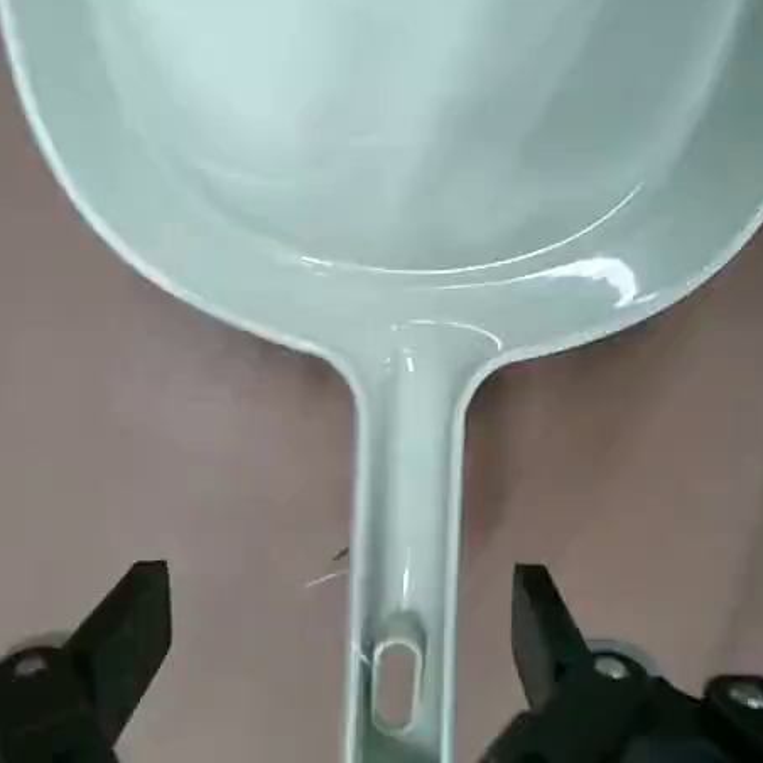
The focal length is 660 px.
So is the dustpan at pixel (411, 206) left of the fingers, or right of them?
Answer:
Right
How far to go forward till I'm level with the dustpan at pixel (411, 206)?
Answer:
7.3 centimetres
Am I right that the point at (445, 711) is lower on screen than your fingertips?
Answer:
Yes
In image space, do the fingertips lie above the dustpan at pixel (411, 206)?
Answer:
No
